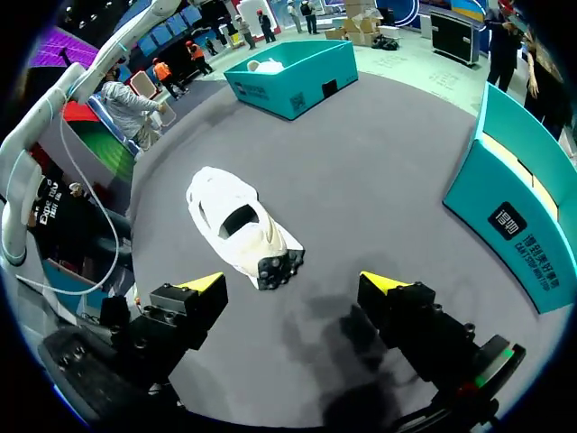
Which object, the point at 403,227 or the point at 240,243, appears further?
the point at 403,227

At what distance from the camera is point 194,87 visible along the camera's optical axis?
4.085m

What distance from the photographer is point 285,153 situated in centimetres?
40.5

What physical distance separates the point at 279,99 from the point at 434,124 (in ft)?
1.273

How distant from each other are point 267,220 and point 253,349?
196mm

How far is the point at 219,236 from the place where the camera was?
240 mm

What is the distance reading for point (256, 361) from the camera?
0.689ft

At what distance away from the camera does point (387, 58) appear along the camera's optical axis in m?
2.190

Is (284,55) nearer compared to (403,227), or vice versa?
(403,227)

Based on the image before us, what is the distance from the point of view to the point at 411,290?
0.073 metres

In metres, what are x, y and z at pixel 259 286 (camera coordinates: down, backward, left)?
(0.113, -0.255, 0.048)

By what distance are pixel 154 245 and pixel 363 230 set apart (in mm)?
483

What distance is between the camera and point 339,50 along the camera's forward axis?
0.387 meters

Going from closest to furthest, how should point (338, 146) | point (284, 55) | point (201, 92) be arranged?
point (338, 146) → point (284, 55) → point (201, 92)

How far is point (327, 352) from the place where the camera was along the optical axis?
7.73 inches

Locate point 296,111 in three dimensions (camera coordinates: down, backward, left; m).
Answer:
(-0.248, -0.448, -0.009)

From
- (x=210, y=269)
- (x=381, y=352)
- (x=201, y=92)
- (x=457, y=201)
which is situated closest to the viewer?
(x=381, y=352)

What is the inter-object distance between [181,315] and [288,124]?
480mm

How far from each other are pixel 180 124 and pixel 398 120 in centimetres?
93.6

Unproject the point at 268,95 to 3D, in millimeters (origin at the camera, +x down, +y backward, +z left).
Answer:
(-300, -445, 66)

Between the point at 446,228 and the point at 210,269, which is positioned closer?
the point at 446,228

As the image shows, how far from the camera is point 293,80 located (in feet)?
1.256

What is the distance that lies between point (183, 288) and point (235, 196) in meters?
0.196
